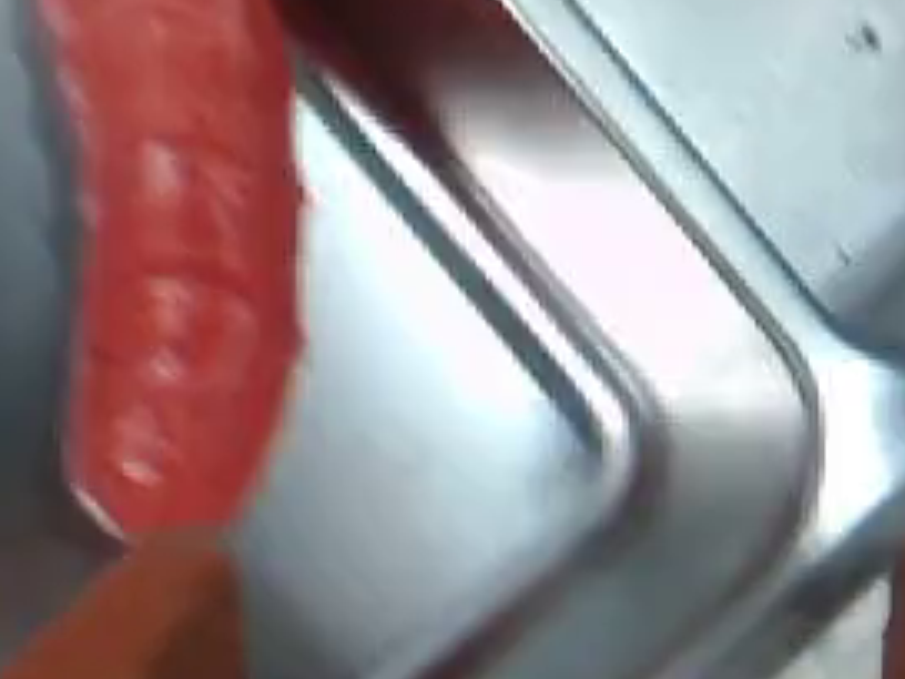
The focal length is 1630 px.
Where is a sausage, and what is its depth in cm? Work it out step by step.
Position in the image: (168, 44)
Endpoints: (81, 180), (294, 163)
Span in the image = sqrt((294 - 81)^2 + (180 - 163)^2) = 214 px
Real span: about 2.6 cm
Depth = focal length * real span / span in the image = 1630 * 2.6 / 214 = 19.8 cm
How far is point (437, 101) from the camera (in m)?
0.21
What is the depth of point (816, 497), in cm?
18.7
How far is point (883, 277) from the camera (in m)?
0.24
